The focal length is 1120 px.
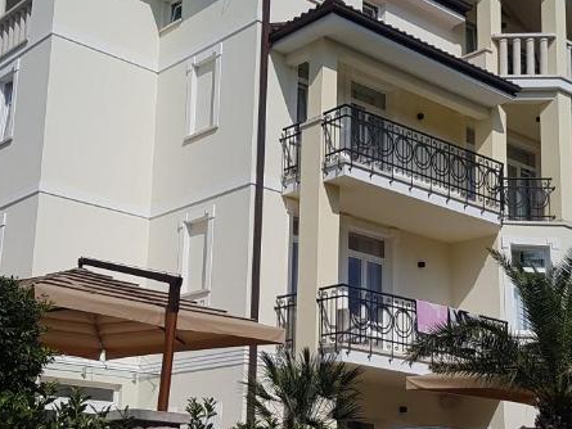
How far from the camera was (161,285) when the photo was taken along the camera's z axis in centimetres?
2245

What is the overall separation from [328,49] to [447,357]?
6159mm

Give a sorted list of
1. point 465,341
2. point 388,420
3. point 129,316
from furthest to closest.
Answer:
1. point 388,420
2. point 465,341
3. point 129,316

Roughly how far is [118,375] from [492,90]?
384 inches

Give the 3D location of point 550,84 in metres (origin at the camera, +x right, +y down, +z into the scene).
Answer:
(5.96, -2.93, 25.13)

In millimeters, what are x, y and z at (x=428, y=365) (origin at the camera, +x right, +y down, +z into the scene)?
(2622, 2774, 20537)

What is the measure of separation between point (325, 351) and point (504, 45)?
10.1 meters

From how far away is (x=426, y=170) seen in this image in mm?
22560

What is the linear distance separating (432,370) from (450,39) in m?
9.50

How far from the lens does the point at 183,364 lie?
822 inches

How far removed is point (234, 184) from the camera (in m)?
20.9

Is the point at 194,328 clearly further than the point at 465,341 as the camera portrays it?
No

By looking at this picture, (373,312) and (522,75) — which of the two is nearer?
(373,312)

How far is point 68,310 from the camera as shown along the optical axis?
42.8ft

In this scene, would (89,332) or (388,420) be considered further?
(388,420)

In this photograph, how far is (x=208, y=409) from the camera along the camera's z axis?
1120 cm

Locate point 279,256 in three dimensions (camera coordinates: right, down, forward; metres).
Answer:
(-0.12, 0.77, 20.61)

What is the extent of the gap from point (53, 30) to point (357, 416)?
962cm

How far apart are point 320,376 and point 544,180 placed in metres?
10.1

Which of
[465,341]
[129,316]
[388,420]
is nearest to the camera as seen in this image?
[129,316]

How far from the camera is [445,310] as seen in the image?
21770 millimetres

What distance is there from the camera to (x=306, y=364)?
1687 cm

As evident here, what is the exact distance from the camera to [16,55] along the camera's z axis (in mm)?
23551
